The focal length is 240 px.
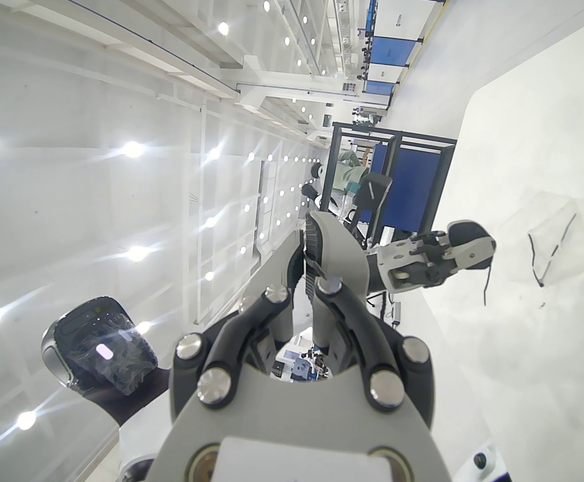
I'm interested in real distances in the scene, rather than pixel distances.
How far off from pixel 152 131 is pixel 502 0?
417.1cm

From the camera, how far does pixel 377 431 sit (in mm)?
52

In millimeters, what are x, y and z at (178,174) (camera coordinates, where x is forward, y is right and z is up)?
(3821, -1868, 1111)

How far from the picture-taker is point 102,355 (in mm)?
469

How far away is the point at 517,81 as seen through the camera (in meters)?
0.40

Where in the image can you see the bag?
(573, 225)

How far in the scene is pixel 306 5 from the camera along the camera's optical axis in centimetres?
489.3

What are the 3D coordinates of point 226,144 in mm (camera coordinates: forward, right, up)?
(4761, -1324, 2012)

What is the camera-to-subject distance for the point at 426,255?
0.25m

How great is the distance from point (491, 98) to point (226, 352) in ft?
2.46

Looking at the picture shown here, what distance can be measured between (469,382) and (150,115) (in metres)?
4.11

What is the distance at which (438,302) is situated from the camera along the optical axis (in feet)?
1.93

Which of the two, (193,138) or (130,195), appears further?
(193,138)

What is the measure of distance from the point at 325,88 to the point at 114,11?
369.3 centimetres

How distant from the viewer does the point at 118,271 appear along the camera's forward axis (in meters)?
3.30

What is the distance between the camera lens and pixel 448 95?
262.7 cm

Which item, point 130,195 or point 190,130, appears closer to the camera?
point 130,195

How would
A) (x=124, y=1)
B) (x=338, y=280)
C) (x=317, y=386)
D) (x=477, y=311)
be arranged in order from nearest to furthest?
1. (x=317, y=386)
2. (x=338, y=280)
3. (x=477, y=311)
4. (x=124, y=1)
